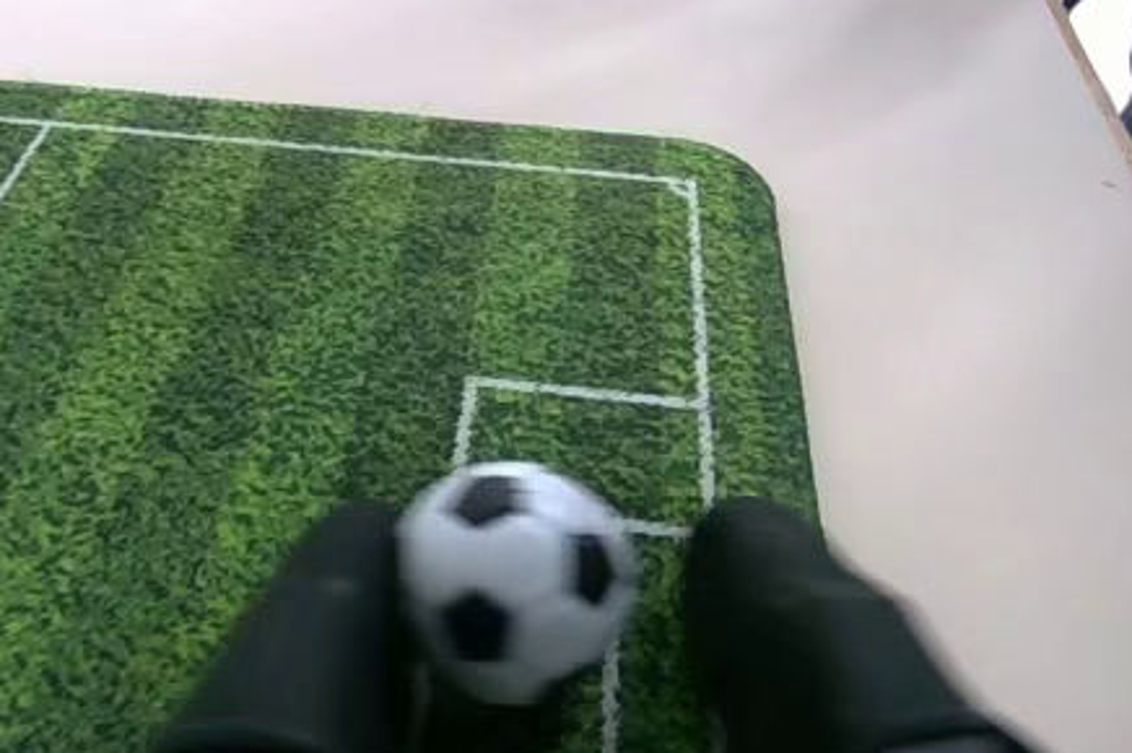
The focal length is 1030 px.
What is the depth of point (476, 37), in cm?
20.1
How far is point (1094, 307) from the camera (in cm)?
15.0
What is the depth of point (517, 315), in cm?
14.4
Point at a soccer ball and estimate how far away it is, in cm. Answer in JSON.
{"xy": [520, 567], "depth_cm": 8.1}
